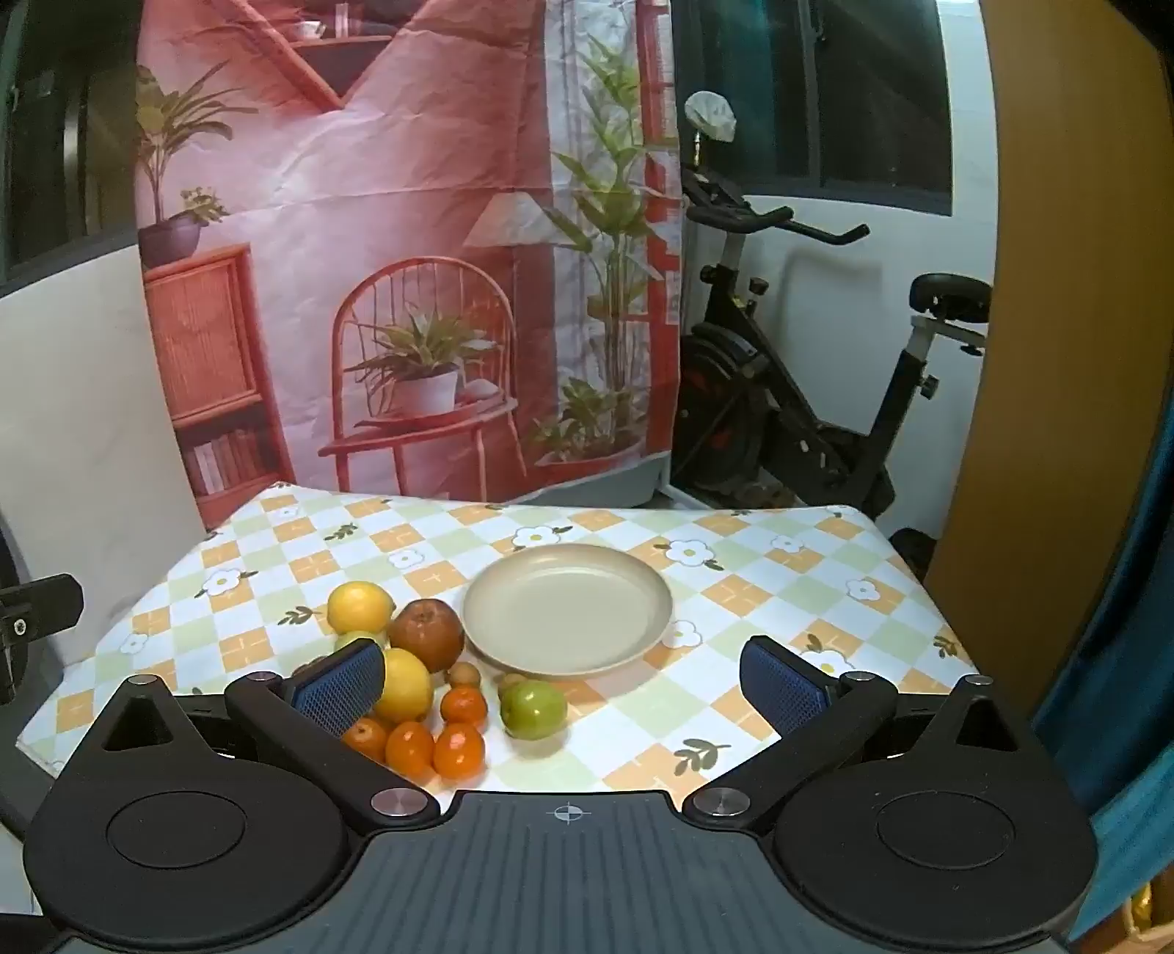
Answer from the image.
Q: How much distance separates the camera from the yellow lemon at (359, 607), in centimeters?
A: 47.1
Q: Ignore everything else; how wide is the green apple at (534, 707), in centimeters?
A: 5.0
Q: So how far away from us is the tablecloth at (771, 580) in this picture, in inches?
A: 21.8
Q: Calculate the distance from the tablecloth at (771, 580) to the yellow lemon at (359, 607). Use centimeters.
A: 41.6
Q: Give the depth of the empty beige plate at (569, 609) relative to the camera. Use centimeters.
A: 52.4
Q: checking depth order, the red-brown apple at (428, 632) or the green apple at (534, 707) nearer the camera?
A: green apple
